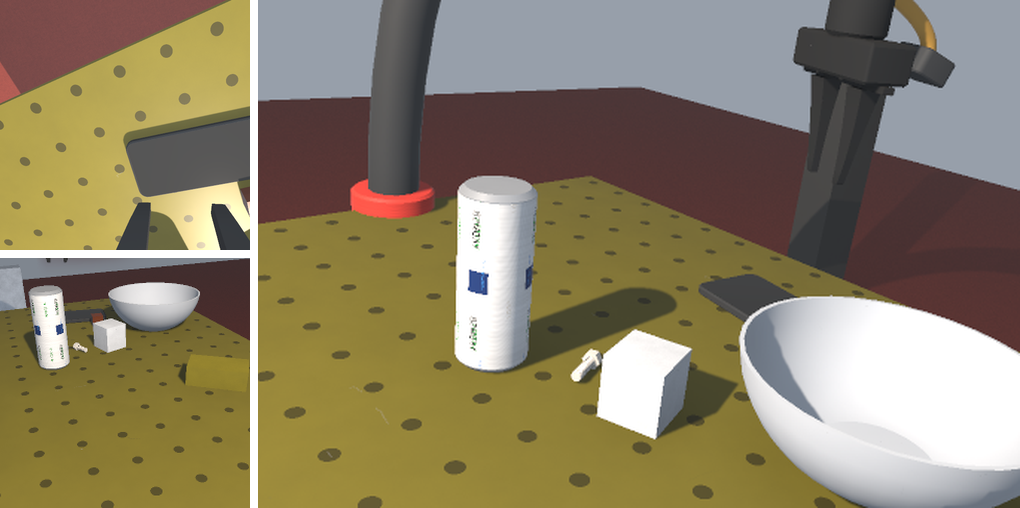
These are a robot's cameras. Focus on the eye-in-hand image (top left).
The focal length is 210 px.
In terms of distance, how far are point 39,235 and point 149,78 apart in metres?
0.273

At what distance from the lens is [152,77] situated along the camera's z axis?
0.210 m

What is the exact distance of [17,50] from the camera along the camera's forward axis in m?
1.009

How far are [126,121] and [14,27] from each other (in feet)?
3.175

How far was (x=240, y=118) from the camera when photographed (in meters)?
0.200

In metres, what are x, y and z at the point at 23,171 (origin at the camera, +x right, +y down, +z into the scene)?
(-0.123, 0.058, 0.283)

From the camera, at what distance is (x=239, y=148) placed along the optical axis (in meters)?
0.209

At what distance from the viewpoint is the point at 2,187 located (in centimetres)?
29.8

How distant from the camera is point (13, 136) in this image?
0.266 meters

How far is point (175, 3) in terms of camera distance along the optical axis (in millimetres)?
807

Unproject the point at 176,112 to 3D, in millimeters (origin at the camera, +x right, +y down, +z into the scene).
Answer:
(56, -14, 218)

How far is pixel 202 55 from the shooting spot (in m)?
0.193

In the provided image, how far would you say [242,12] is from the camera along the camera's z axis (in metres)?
0.173

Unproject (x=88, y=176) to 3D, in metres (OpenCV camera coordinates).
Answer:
(-0.043, 0.064, 0.268)
